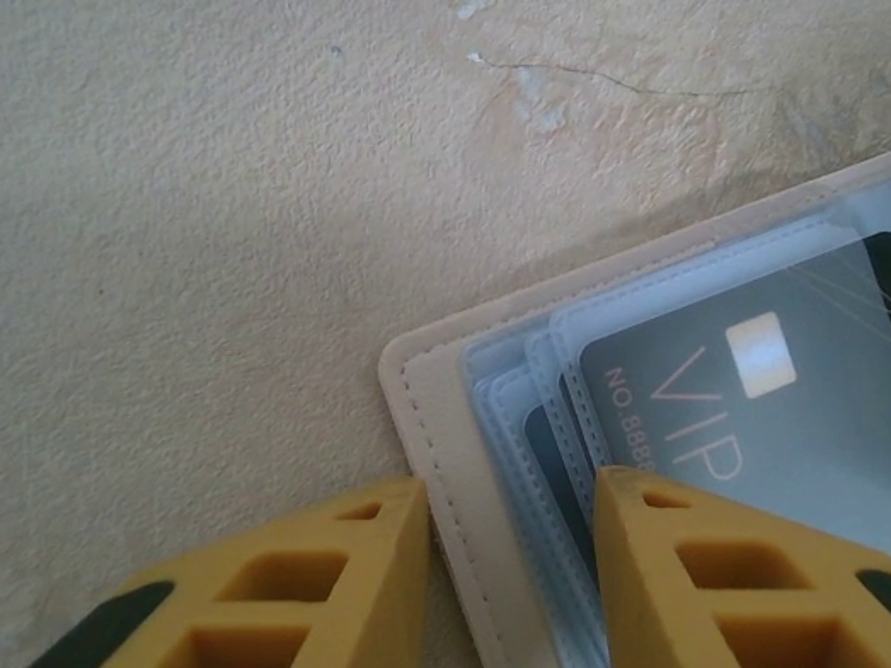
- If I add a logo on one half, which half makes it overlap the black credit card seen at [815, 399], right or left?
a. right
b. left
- a. right
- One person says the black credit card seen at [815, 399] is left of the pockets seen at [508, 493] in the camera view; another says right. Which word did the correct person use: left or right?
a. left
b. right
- b. right
